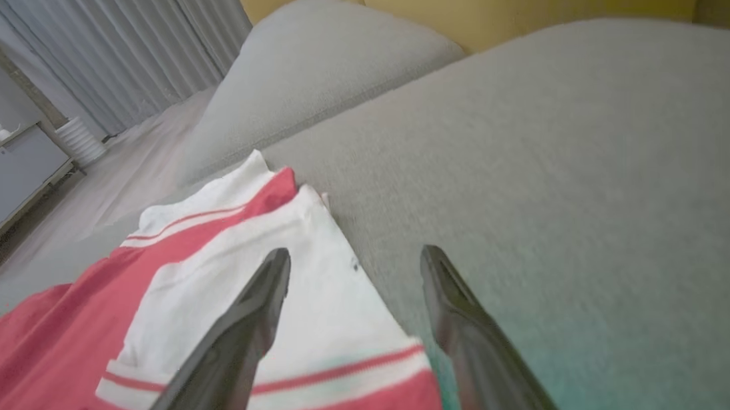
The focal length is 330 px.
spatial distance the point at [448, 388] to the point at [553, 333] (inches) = 1.7
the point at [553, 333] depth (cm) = 11.9
